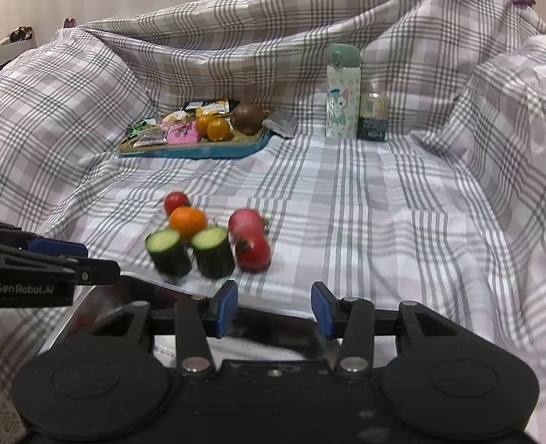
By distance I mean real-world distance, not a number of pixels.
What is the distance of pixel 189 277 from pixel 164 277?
2.4cm

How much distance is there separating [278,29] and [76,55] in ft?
1.625

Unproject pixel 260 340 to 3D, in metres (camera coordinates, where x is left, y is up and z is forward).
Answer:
(0.010, -0.097, 0.206)

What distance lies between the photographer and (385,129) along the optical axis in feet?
1.532

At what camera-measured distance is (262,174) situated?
392 millimetres

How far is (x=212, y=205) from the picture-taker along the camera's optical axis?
1.080ft

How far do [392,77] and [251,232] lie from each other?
1.406 feet

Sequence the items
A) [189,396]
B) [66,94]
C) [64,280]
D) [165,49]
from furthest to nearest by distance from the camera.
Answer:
1. [165,49]
2. [66,94]
3. [64,280]
4. [189,396]

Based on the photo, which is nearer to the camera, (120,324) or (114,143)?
(120,324)

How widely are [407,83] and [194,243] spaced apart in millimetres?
472

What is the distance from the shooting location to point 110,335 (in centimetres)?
6.8

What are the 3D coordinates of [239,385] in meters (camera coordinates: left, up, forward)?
(0.007, -0.036, 0.051)

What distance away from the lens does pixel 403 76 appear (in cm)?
42.0

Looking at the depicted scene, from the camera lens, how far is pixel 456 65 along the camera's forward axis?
0.351 meters

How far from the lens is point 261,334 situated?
20.5 cm

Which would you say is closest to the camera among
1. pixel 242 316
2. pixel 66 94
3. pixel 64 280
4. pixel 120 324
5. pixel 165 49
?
pixel 120 324

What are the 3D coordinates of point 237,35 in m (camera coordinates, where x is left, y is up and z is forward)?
(0.080, 0.413, 0.493)

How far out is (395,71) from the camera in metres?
0.425

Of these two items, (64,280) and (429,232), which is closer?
(64,280)

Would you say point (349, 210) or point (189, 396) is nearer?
point (189, 396)

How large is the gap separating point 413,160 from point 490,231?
0.576 feet

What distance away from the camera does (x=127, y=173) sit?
1.424ft

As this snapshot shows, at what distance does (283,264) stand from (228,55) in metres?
0.452
